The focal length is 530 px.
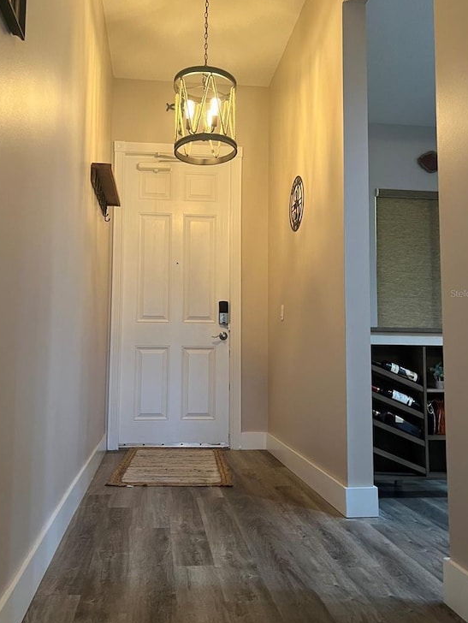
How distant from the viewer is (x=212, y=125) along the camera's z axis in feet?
9.08

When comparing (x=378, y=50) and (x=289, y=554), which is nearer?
(x=289, y=554)

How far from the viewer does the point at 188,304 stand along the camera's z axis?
13.9 feet

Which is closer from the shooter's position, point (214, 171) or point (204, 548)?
point (204, 548)

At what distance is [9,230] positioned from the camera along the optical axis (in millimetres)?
1320

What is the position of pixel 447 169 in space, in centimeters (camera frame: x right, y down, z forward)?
(67, -44, 165)

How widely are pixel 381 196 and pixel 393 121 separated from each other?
686 mm

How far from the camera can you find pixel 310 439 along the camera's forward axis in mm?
3090

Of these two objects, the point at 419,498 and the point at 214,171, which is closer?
the point at 419,498

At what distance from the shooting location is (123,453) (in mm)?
3872

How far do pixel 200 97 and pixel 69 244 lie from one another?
1220 millimetres

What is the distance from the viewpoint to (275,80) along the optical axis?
411 cm

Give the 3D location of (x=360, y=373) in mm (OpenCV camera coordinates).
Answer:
(606, 296, 2559)

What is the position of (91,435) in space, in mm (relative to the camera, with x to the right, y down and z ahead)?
(-852, 740, 3168)

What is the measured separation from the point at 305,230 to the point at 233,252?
112cm

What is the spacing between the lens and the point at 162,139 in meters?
4.21

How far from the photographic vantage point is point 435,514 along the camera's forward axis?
101 inches

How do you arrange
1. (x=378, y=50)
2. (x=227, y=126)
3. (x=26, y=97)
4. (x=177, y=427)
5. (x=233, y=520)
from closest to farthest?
1. (x=26, y=97)
2. (x=233, y=520)
3. (x=227, y=126)
4. (x=378, y=50)
5. (x=177, y=427)

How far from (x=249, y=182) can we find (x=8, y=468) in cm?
335

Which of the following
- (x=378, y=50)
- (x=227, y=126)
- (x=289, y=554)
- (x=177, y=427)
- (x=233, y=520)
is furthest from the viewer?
(x=177, y=427)

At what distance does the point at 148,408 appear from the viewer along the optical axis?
413 cm

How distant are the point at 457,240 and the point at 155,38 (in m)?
2.92

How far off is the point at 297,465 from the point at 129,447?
141 centimetres
